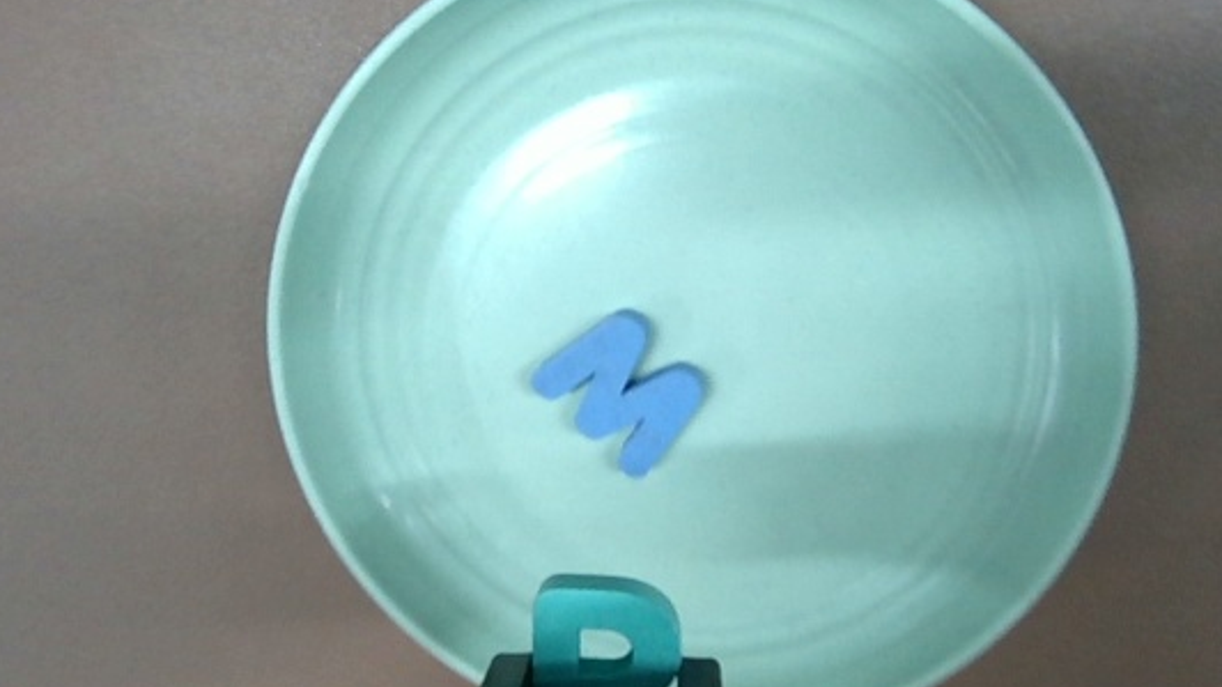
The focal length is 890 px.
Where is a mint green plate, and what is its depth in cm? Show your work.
Pixel: (731, 125)
Edge pixels: (284, 219), (1126, 412)
Apparent span = √((1126 - 284)² + (412 - 219)²) = 864 px
Physical span ≈ 19.5 cm
Depth = focal length × physical span / apparent span = 890 × 19.5 / 864 = 20.1 cm
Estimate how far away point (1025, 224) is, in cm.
20.1
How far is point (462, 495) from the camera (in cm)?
24.1
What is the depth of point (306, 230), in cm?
20.5
